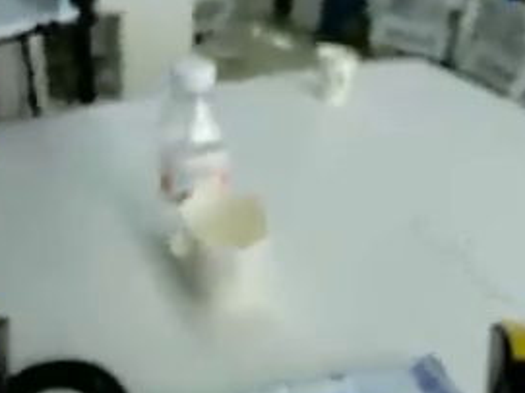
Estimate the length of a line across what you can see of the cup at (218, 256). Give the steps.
True span: about 8.8 cm
Edge pixels: (213, 300), (226, 192)
Apparent span = sqrt((226 - 213)^2 + (300 - 192)^2) = 109 px
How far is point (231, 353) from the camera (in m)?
0.28
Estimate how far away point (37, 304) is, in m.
0.30
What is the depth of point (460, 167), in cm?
54.9
